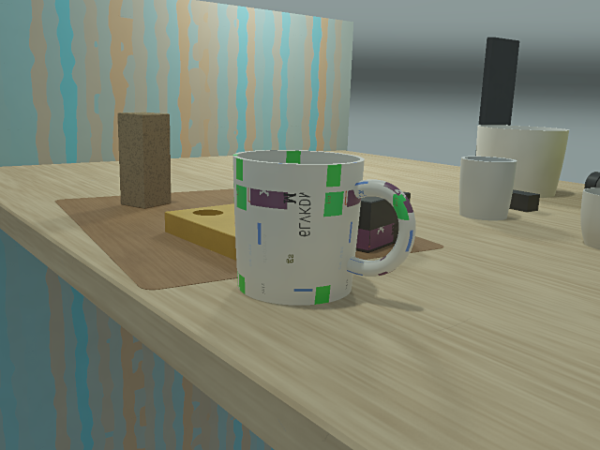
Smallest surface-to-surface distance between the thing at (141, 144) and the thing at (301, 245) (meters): 0.242 metres
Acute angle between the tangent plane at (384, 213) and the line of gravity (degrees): 0°
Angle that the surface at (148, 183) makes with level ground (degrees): 90°
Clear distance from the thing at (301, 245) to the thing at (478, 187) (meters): 0.259 metres
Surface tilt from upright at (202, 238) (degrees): 0°
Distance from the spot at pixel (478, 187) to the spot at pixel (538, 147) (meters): 0.189 metres
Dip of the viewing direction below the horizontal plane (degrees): 13°
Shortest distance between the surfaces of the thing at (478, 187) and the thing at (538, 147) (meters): 0.120 metres
